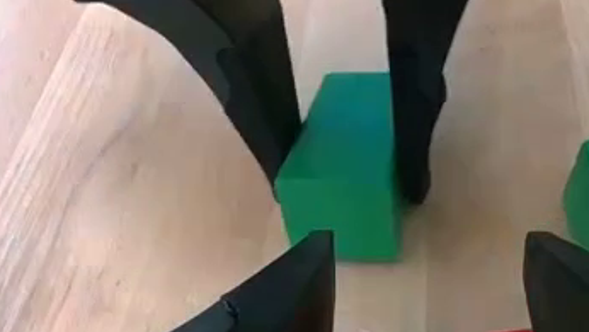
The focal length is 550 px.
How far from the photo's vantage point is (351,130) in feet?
0.490

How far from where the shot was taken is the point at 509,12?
0.192m

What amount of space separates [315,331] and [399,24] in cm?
6.7

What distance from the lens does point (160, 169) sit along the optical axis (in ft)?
0.610

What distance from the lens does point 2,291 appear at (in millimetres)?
173

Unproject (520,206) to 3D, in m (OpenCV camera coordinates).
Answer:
(0.065, 0.012, 0.151)

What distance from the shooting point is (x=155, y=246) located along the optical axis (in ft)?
0.559

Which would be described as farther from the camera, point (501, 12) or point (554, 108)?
point (501, 12)

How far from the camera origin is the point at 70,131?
0.203 meters

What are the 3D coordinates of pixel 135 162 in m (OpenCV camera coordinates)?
(-0.051, -0.001, 0.190)

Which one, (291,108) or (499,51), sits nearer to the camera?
(291,108)

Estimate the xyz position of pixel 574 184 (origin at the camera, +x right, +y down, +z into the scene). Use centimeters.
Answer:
(7.4, 0.5, 13.6)

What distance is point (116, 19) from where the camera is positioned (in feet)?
0.759

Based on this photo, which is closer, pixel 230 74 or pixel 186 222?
pixel 230 74

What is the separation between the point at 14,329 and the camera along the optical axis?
166 mm

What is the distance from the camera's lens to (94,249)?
17.4 cm

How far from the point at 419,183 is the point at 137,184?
3.58 inches

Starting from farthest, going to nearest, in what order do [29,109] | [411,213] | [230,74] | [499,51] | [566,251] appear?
1. [29,109]
2. [499,51]
3. [411,213]
4. [230,74]
5. [566,251]

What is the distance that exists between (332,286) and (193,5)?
0.066 metres

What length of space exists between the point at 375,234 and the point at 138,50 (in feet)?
0.413

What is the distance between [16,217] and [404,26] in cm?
13.8

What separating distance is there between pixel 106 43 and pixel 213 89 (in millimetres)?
102

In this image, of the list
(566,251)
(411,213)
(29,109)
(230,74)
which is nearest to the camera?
(566,251)
